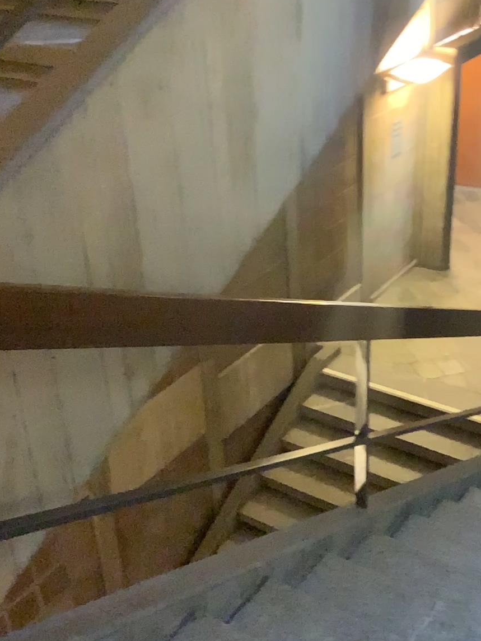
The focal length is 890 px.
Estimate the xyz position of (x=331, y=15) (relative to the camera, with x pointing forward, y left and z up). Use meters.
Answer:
(2.61, -0.27, 0.90)

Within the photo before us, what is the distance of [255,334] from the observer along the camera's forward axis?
2243mm

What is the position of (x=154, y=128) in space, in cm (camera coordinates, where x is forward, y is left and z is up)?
(210, 20, 45)

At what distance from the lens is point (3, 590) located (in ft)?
6.70

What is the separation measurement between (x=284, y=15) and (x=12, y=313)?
50.0 inches

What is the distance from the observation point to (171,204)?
2.21 meters

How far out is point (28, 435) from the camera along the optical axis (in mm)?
1987

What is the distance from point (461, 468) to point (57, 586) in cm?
256

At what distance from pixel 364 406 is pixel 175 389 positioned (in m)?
1.39

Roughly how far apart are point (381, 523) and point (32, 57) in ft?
6.67

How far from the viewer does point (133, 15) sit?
1.99 metres

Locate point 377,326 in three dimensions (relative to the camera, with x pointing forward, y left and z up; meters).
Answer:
(2.76, -0.43, -0.02)

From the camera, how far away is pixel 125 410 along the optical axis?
2.24 metres

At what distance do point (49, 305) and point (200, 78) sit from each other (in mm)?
802

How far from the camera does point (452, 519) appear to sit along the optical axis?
3628 millimetres

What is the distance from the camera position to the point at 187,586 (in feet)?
7.59

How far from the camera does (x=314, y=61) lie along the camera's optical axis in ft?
8.51
